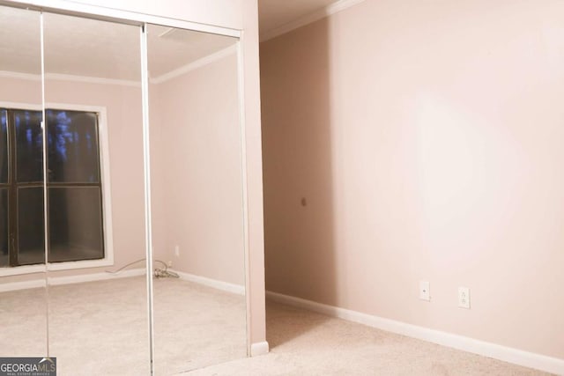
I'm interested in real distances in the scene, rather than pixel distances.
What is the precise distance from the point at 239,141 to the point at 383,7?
4.70 ft

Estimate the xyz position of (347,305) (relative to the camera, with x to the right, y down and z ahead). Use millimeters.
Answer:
(492, 885, 4082)

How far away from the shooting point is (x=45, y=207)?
2.68m

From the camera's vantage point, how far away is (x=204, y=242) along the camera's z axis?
10.5ft

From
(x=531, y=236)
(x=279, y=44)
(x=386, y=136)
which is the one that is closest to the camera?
(x=531, y=236)

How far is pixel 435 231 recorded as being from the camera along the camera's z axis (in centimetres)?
345

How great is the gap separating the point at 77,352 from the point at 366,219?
6.91 feet

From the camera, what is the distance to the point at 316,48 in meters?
4.30

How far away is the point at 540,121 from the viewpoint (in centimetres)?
290

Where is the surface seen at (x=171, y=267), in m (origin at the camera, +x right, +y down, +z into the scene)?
(-0.62, 0.44, 3.04)

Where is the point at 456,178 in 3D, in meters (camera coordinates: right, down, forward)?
(1.06, -0.06, 3.30)

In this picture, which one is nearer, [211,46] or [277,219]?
[211,46]

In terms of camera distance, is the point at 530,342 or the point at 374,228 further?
the point at 374,228

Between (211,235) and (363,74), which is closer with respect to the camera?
(211,235)

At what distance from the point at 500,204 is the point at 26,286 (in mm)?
2545

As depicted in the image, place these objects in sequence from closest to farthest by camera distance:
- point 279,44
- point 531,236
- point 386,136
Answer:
1. point 531,236
2. point 386,136
3. point 279,44

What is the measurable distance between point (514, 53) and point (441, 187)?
888mm

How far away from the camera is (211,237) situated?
10.6 feet

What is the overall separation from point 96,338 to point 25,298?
1.35ft

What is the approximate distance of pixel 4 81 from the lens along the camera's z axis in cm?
260

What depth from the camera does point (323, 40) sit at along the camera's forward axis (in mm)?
4227

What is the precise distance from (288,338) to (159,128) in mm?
1632

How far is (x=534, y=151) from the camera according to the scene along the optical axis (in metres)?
2.93
